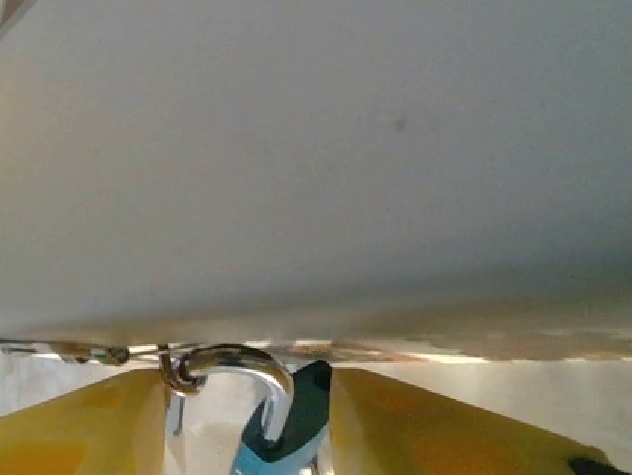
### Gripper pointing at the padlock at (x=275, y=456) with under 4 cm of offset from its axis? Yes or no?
yes

